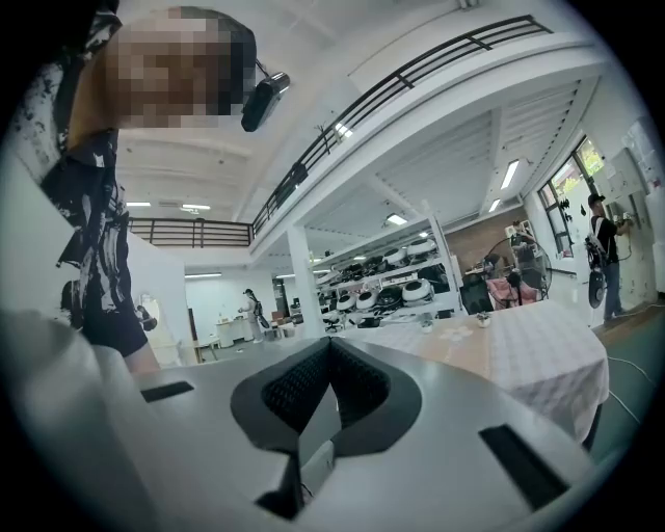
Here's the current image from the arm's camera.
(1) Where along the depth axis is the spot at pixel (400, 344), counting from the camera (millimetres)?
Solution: 802 millimetres
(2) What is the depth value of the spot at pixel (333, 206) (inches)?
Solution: 118.0 inches
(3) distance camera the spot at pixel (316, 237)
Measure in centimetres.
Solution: 432.1 centimetres
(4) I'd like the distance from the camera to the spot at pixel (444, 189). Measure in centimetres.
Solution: 289.9 centimetres
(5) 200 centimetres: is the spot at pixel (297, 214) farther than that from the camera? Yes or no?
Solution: yes
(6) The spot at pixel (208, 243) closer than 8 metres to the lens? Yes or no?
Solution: yes
